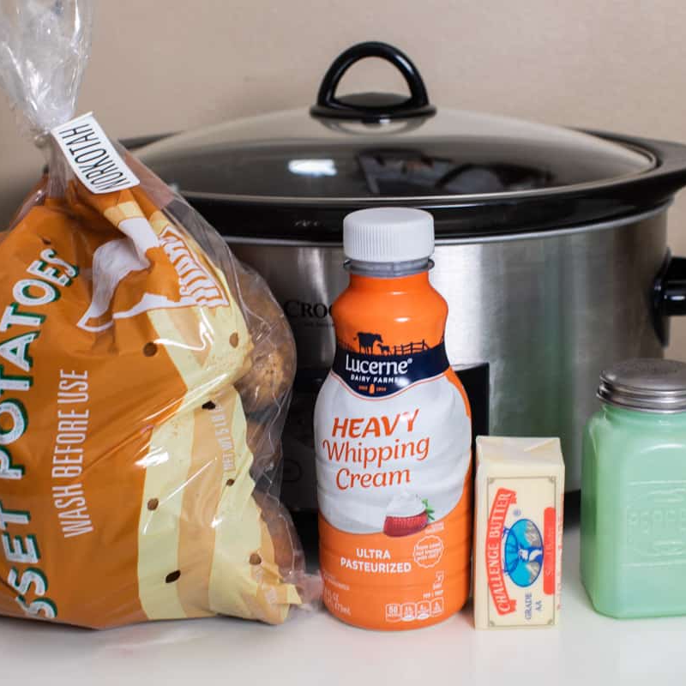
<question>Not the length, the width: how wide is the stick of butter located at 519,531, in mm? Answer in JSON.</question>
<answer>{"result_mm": 37}</answer>
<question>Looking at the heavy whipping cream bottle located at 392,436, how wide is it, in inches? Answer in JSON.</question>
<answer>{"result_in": 2.7}</answer>
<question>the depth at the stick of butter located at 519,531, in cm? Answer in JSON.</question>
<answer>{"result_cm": 74.2}</answer>
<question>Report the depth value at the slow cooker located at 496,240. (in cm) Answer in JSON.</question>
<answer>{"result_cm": 77.8}</answer>
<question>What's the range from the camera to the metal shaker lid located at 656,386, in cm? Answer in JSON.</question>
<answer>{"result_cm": 72.2}</answer>
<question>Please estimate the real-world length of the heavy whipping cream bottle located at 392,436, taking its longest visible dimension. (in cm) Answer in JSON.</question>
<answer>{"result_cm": 18.6}</answer>
